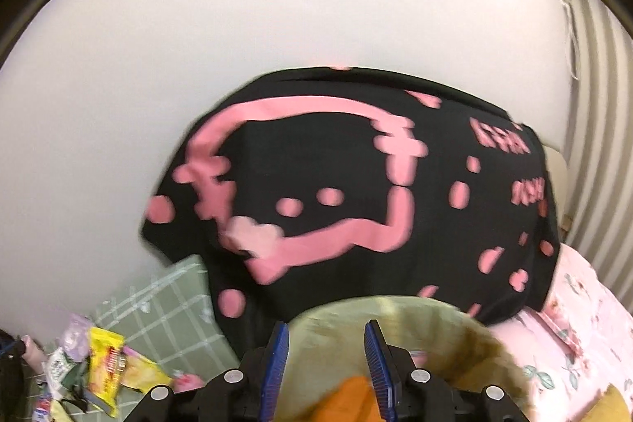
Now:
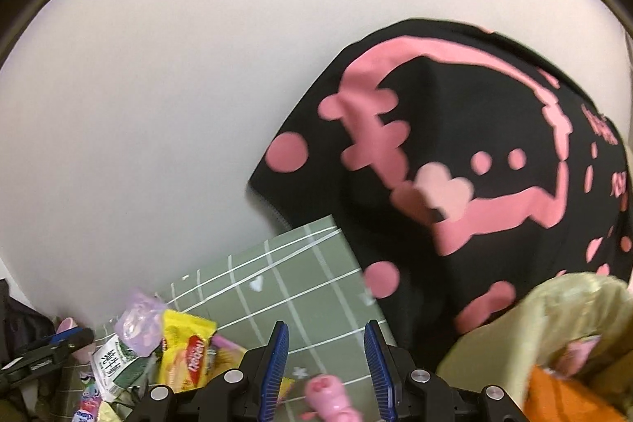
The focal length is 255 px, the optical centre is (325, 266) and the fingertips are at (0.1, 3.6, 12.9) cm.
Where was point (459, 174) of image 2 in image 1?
[262, 220]
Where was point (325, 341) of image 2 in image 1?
[189, 350]
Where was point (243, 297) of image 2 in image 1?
[138, 318]
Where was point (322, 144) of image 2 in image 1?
[182, 201]
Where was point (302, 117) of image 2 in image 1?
[168, 181]
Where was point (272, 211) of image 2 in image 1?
[158, 251]
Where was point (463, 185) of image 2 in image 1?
[269, 228]
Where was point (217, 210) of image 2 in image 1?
[121, 252]
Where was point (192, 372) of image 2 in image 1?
[110, 373]
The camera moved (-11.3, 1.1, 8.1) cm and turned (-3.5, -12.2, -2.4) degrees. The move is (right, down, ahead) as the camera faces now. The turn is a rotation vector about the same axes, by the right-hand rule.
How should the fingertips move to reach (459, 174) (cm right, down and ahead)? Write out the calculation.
Match in image 1: (262, 220)
Lens distortion: too large to triangulate
Depth by eye ~ 17.8 cm
Right of the camera ~ 10.9 cm
Down from the camera ~ -7.6 cm
Offset = (right, down, depth) - fingertips = (10.9, -7.6, 17.8) - (0.1, 3.6, 12.9) = (10.8, -11.2, 4.9) cm
Between the fingers? no
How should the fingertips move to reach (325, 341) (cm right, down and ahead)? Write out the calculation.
Match in image 1: (189, 350)
Lens distortion: too large to triangulate
Depth by eye ~ 23.0 cm
Right of the camera ~ 0.0 cm
Down from the camera ~ 7.0 cm
Offset = (right, down, depth) - fingertips = (0.0, 7.0, 23.0) - (0.1, 3.6, 12.9) = (-0.1, 3.4, 10.1) cm
Between the fingers? no
